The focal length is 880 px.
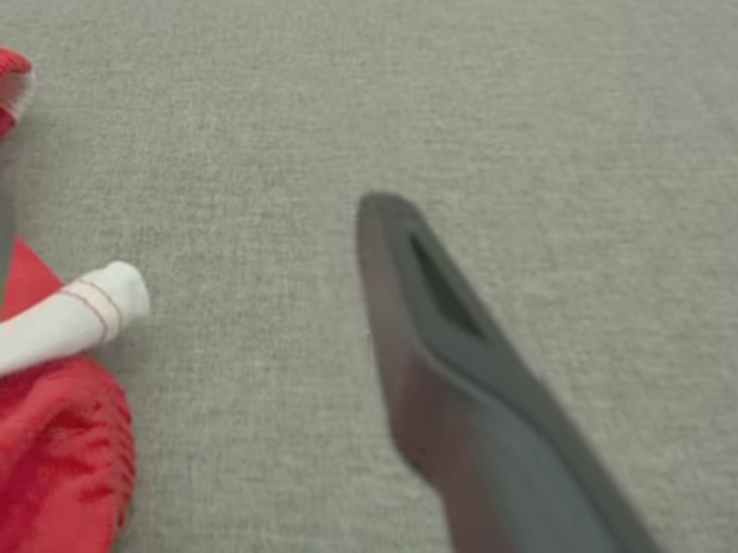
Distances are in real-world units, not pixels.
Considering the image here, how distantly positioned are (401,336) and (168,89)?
0.701ft

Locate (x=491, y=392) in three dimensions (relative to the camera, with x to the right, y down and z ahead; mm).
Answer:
(11, 10, 85)

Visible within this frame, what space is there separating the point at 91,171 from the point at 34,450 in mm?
121

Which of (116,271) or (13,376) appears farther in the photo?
(116,271)

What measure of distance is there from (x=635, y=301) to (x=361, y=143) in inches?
3.47

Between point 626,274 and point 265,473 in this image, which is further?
point 626,274

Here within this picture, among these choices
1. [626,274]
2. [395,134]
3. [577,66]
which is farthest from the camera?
[577,66]

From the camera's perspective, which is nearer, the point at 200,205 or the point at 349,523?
the point at 349,523

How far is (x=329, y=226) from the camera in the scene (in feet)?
0.767

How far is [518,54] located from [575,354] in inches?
5.49

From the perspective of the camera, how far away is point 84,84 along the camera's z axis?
28.5 centimetres

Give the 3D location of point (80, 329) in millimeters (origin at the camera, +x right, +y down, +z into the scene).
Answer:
(-56, 11, 167)

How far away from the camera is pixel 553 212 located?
0.243 meters

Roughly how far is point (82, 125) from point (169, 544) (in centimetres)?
14.8

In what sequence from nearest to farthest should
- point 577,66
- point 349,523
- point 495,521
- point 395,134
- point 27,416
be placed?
point 495,521
point 27,416
point 349,523
point 395,134
point 577,66

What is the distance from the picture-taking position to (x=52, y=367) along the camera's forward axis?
16.2 centimetres

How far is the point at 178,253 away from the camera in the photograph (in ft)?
0.733

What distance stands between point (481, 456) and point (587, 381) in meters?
0.127

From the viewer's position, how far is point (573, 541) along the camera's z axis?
0.244 ft

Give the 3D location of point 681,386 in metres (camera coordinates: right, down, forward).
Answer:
(0.064, 0.022, 0.203)

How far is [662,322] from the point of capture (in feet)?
0.711

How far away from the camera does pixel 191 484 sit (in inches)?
6.98

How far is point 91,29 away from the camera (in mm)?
318
